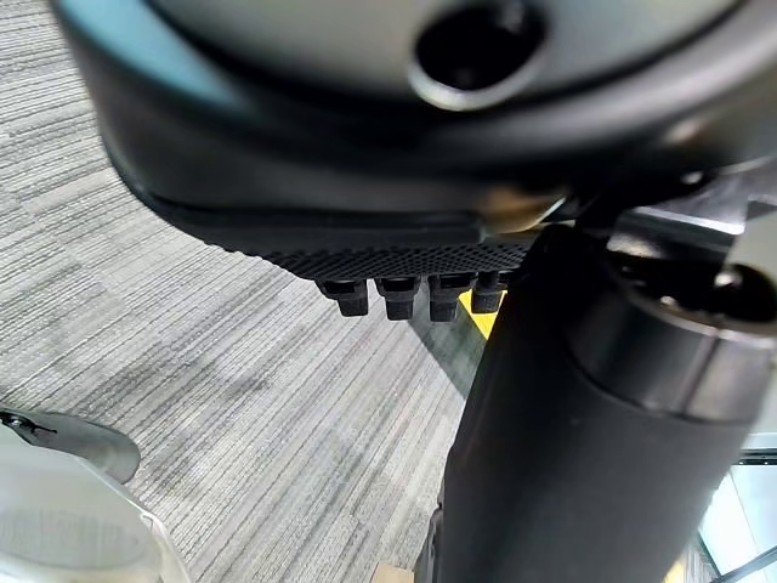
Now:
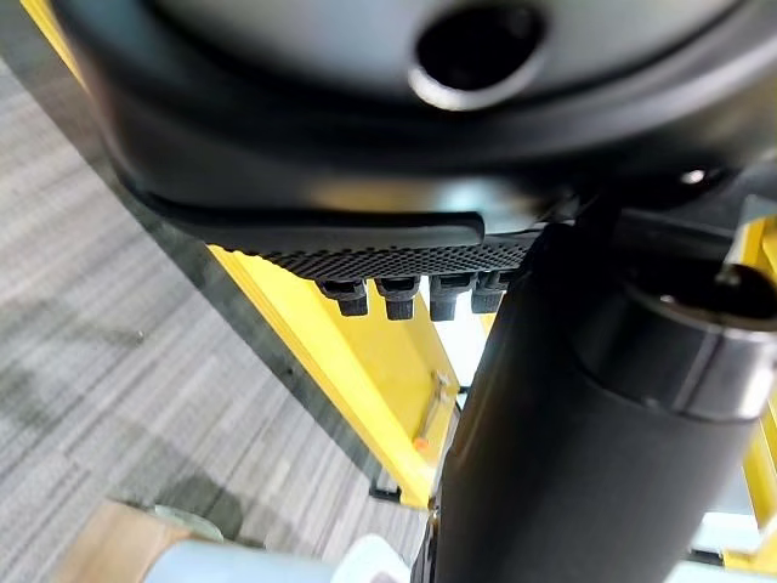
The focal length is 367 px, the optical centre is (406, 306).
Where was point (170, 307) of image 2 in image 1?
[415, 369]
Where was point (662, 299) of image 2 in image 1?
on the gripper
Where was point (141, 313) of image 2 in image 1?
[397, 375]
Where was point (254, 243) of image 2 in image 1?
on the gripper
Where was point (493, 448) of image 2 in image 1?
on the gripper
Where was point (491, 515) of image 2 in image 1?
on the gripper
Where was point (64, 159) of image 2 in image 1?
hidden
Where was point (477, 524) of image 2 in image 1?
on the gripper
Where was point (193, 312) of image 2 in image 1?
[430, 374]
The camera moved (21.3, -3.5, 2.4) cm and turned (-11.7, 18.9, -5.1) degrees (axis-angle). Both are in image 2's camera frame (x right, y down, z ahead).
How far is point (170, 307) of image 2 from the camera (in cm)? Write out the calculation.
In image 1: (415, 369)
Lens distortion: small
Corrected for the turn = (415, 369) rotated by (11.7, -18.9, 5.1) degrees = (288, 289)
Disparity in x = 288 − 170 = 118 px
Pixels from centre = 288 − 406 = -118 px
Depth = (focal length × move right − pixels from centre × move ahead) / disparity = (367 × 21.3 − (-118) × 2.4) / 118 = (7817.1 − (-283.2)) / 118 = 8100.3 / 118 = 68.6 cm
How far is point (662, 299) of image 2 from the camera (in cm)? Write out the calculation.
In image 1: it moves with the camera, so can't triangulate
Depth ≈ 5.2 cm
